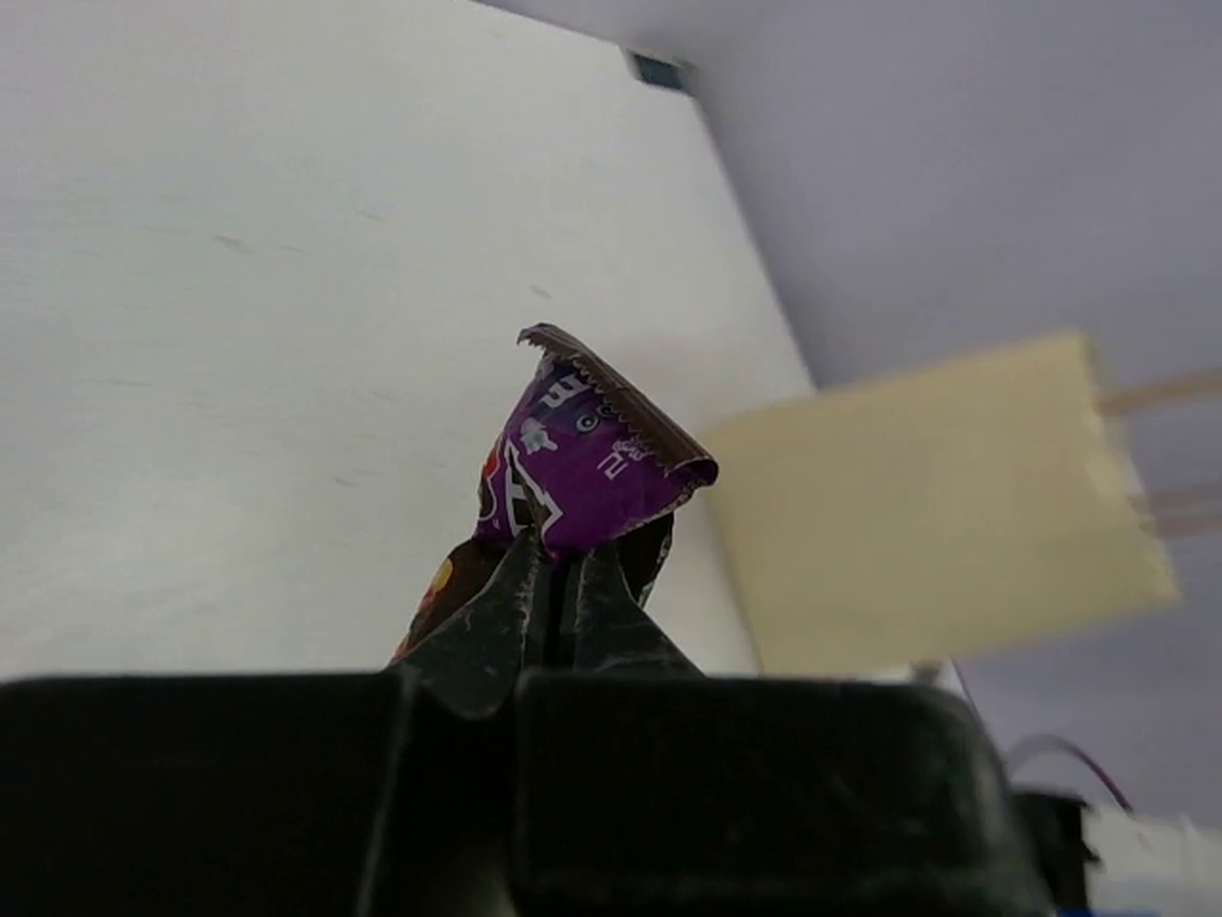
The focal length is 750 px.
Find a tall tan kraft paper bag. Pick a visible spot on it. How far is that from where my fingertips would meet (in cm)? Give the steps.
Where the fingertips would meet: at (569, 550), depth: about 14.9 cm
Tall tan kraft paper bag: at (930, 514), depth: about 48.5 cm
Ahead = object depth - fingertip depth = 48.5 - 14.9 = 33.6 cm
Right of the fingertips: about 22.2 cm
Down from the fingertips: about 1.5 cm
Straight-line distance = sqrt(ahead^2 + right^2 + down^2) = sqrt(33.6^2 + 22.2^2 + 1.5^2) = 40.3 cm
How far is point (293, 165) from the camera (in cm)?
37.7
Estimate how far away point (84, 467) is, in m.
0.269
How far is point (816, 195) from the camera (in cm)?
81.2
